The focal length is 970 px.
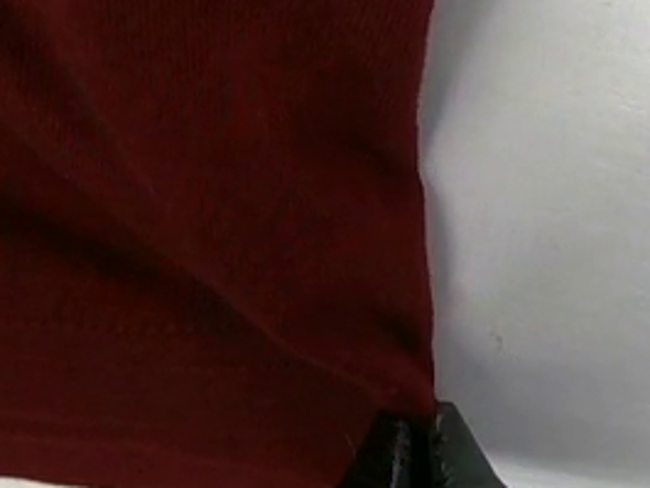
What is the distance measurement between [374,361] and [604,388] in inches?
1.37

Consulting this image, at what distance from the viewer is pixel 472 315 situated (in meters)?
0.139

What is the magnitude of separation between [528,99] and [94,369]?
0.272 feet

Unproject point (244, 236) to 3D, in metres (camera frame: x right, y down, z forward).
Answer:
(-0.011, -0.001, 0.135)

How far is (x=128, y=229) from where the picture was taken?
0.142 metres

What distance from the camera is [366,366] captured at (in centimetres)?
14.4

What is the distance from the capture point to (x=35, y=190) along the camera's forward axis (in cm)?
14.4

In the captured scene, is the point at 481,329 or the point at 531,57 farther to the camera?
the point at 481,329

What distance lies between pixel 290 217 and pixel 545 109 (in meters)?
0.037

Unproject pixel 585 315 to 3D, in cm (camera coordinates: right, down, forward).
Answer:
(3.7, 1.0, 13.4)

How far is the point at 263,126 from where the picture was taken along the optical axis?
128 millimetres

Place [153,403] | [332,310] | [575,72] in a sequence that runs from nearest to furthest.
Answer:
[575,72]
[332,310]
[153,403]

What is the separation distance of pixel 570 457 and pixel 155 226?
0.238 ft

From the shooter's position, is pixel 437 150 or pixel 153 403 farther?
pixel 153 403

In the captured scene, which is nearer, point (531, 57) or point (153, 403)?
point (531, 57)

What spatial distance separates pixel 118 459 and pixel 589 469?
80 millimetres

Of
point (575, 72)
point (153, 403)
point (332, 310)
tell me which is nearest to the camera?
point (575, 72)

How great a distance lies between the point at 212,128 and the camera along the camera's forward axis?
12.9cm

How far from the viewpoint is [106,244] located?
146 millimetres

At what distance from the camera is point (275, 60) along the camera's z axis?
123mm

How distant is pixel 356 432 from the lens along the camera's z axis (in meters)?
0.155

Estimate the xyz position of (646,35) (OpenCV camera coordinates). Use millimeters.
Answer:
(38, -25, 112)

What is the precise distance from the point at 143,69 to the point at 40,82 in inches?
0.60
